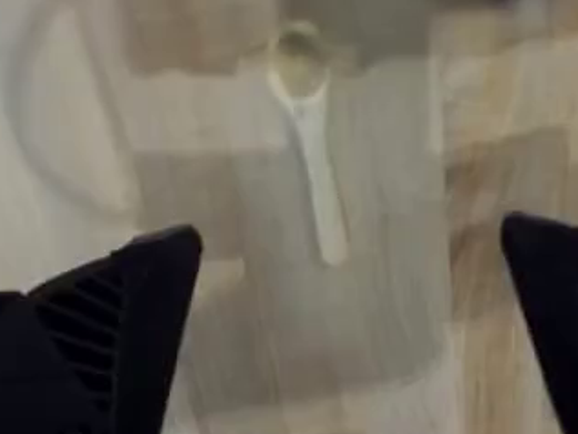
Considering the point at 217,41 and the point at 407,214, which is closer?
the point at 217,41

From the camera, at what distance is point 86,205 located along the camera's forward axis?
296 mm

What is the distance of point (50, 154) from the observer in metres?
0.285

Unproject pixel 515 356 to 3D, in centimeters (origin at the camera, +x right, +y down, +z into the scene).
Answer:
(11.7, 7.2, 34.1)

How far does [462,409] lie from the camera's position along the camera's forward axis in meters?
0.358

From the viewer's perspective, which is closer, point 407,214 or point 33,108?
point 33,108

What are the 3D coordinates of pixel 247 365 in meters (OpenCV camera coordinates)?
(-0.020, 0.074, 0.341)

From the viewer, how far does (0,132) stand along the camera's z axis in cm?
28.0

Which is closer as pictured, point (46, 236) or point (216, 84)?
point (216, 84)

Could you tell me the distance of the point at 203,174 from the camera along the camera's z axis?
29.0 centimetres

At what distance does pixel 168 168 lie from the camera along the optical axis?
0.288m

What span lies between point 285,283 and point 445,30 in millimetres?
137

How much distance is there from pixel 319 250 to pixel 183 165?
0.241 ft

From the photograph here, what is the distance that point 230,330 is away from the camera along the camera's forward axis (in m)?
0.330

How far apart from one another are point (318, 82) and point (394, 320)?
0.127 metres

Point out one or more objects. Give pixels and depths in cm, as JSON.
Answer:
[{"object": "thin wooden spoon", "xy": [307, 128], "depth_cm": 27.9}]

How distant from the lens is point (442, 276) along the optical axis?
0.317m

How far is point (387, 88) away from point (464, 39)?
3.7cm
